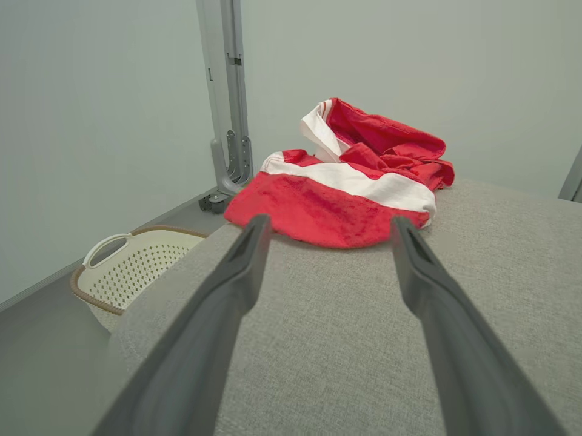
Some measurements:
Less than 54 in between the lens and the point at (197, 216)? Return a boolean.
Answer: true
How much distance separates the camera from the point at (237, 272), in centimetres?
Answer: 8.0 cm
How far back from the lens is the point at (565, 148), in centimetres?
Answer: 60.4 cm
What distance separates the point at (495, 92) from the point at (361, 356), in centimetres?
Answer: 70.9 cm
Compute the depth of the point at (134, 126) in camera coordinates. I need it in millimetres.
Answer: 746 mm
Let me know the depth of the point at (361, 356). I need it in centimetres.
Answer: 22.4 cm
